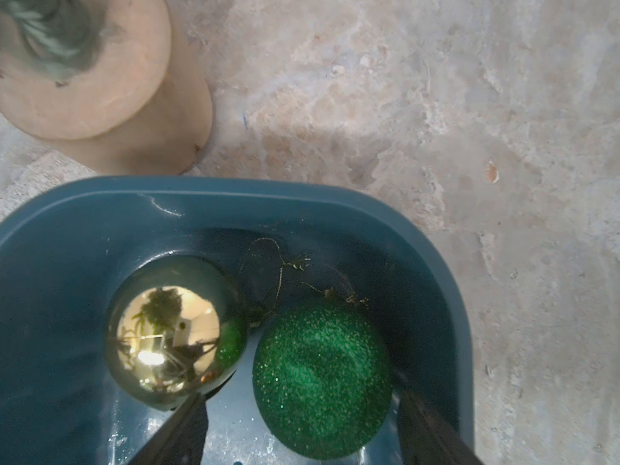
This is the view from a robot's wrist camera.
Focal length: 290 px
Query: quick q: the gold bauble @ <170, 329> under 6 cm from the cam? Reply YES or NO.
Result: NO
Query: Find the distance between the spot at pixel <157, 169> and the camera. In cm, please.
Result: 14.5 cm
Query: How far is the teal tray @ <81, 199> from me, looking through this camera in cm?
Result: 9.7 cm
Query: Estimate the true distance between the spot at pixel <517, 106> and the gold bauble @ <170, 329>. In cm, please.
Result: 21.3 cm
